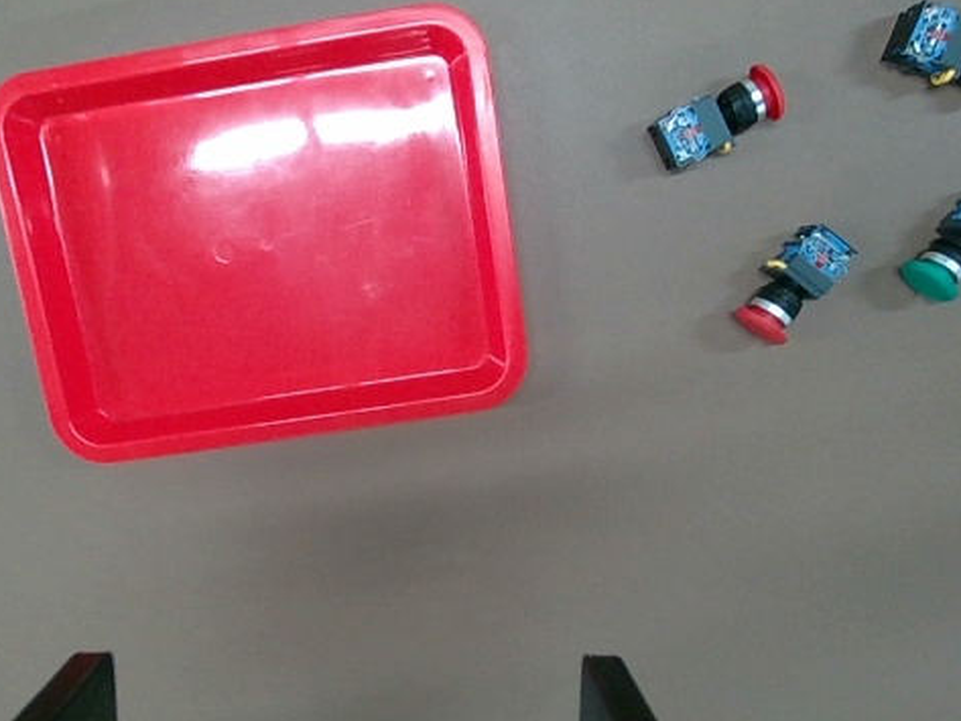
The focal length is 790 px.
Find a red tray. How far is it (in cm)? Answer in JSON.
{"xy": [261, 234], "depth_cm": 54.3}
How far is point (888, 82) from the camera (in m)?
0.518
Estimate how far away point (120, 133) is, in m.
0.534
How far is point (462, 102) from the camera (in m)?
0.517
